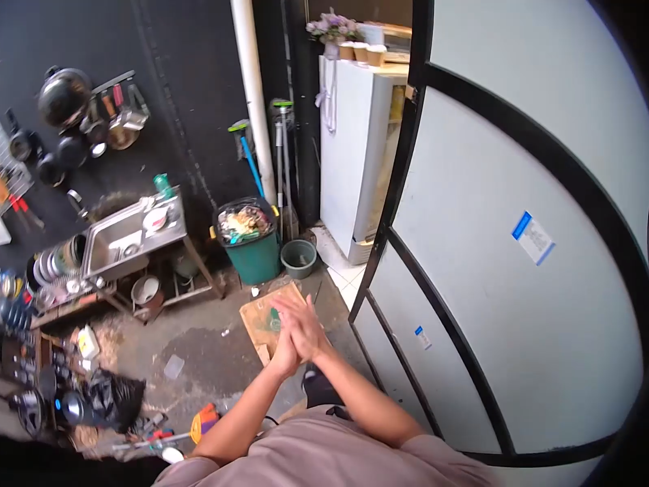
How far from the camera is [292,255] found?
1.83 metres

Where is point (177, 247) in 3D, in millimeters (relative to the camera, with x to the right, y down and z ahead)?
(-957, 29, 1433)

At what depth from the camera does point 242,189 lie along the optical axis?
159.2 cm

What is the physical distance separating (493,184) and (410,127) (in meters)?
0.26

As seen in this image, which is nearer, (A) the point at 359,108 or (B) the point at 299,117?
(A) the point at 359,108

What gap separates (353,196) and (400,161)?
0.78 meters

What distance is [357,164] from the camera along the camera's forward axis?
1268 mm

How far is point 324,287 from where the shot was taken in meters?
1.79

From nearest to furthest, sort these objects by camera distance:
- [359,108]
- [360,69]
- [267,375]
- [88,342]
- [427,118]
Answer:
[267,375], [427,118], [360,69], [359,108], [88,342]

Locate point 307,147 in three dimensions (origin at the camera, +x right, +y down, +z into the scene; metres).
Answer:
(-0.098, -0.608, 1.499)

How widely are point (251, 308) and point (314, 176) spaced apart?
1.01 metres

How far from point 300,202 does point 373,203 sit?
63.5cm

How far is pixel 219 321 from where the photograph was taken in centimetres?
156.8

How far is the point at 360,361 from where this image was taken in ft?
4.64

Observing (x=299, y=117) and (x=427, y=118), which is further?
(x=299, y=117)

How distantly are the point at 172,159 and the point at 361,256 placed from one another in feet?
4.51

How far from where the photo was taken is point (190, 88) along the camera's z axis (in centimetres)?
100.5

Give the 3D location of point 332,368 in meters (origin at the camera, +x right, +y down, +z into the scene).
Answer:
(0.022, 0.242, 0.440)

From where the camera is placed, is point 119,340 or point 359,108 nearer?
point 359,108

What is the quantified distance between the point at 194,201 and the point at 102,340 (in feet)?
4.62

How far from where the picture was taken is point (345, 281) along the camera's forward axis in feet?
5.78

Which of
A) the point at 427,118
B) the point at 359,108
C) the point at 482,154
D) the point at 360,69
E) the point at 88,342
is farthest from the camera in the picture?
the point at 88,342

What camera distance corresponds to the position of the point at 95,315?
135.7 centimetres
